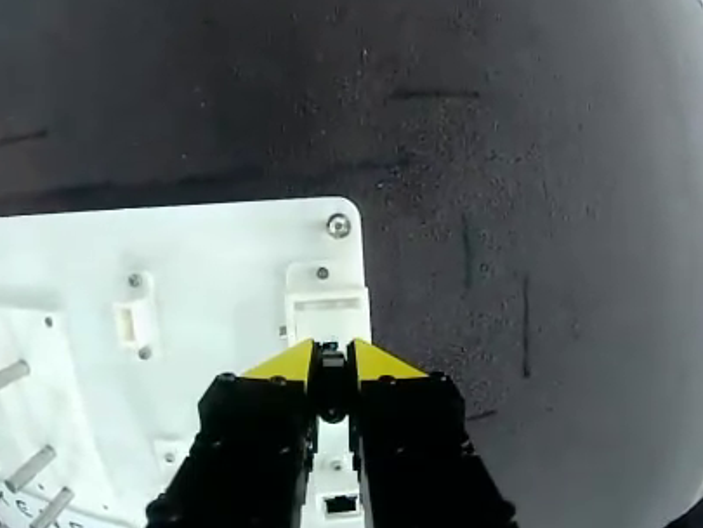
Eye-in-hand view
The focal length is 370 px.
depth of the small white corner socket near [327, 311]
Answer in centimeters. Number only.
12.8
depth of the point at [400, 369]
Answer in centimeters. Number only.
9.7
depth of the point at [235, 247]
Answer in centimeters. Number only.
14.2
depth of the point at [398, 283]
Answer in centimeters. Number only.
16.2
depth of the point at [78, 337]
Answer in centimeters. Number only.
13.5
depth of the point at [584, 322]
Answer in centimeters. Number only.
18.1
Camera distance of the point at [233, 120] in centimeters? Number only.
14.5
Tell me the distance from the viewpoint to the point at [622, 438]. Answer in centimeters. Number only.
20.0
